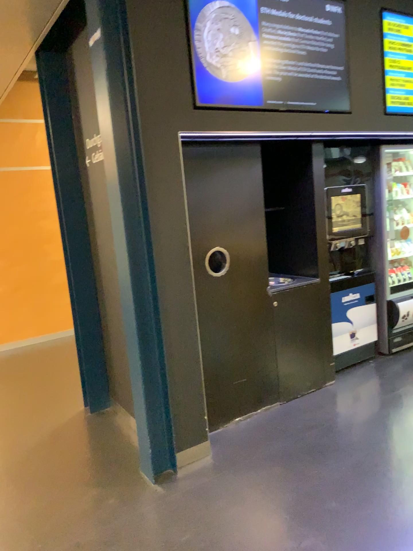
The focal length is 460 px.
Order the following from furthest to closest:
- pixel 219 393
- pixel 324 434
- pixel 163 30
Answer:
pixel 219 393
pixel 324 434
pixel 163 30

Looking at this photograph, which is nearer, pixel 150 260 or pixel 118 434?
pixel 150 260

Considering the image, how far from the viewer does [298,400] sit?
331cm

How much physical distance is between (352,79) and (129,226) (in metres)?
1.97

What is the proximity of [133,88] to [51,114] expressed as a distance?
1.14 meters

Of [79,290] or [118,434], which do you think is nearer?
[118,434]

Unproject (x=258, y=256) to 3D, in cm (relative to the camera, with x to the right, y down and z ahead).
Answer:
(35, -9, 307)

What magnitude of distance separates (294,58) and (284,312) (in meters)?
1.69

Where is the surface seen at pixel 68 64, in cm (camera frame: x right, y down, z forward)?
(-91, -136, 303)

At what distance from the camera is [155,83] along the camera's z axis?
2.36 m

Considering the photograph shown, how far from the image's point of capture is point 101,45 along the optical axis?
2287mm

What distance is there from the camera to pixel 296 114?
115 inches

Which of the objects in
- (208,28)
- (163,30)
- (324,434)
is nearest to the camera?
(163,30)

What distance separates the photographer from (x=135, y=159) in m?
2.32

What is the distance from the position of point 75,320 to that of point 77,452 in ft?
3.14

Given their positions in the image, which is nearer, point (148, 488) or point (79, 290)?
point (148, 488)

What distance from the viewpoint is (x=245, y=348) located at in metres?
3.11

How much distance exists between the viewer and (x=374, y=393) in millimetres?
3275

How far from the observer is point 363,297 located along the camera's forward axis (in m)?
3.88

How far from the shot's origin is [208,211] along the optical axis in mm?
2869

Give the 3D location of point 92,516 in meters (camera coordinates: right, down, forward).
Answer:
(-0.55, 1.20, 2.22)

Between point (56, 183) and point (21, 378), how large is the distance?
1887mm

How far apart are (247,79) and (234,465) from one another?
2.23m
